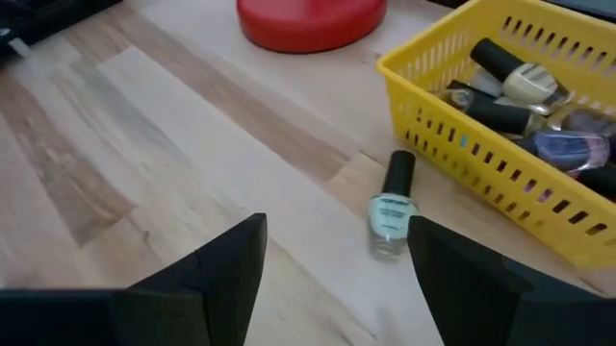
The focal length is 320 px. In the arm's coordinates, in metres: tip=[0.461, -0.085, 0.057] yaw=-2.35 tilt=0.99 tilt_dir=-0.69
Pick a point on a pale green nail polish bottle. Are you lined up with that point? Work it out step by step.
Pale green nail polish bottle: at (391, 215)
Where the gripper would land if lowered straight down: (347, 286)
Error right in the picture ≈ 0.026 m
Error up in the picture ≈ 0.031 m
Picture right, in the arm's axes = (cos(yaw), sin(yaw)) = (cos(-2.35), sin(-2.35)) = (-0.703, -0.711)
Picture up, in the arm's axes = (-sin(yaw), cos(yaw)) = (0.711, -0.703)
Move = error right × picture right + error up × picture up = 0.026 × (-0.703, -0.711) + 0.031 × (0.711, -0.703) = (0.004, -0.040) m
New position = tip + move = (0.461, -0.085) + (0.004, -0.040) = (0.465, -0.125) m
Distance to move = √(0.004² + (-0.040)²) = 0.040 m
Lined up (within 0.02 m)? 0.040 ≥ 0.02, so no
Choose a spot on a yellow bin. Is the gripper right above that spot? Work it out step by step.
Yellow bin: at (500, 183)
Where the gripper would land if lowered straight down: (347, 286)
Error right in the picture ≈ 0.079 m
Error up in the picture ≈ 0.038 m
Picture right, in the arm's axes = (cos(yaw), sin(yaw)) = (cos(-2.35), sin(-2.35)) = (-0.703, -0.711)
Picture up, in the arm's axes = (-sin(yaw), cos(yaw)) = (0.711, -0.703)
Move = error right × picture right + error up × picture up = 0.079 × (-0.703, -0.711) + 0.038 × (0.711, -0.703) = (-0.029, -0.083) m
New position = tip + move = (0.461, -0.085) + (-0.029, -0.083) = (0.432, -0.168) m
Distance to move = √((-0.029)² + (-0.083)²) = 0.088 m
Lined up (within 0.02 m)? 0.088 ≥ 0.02, so no
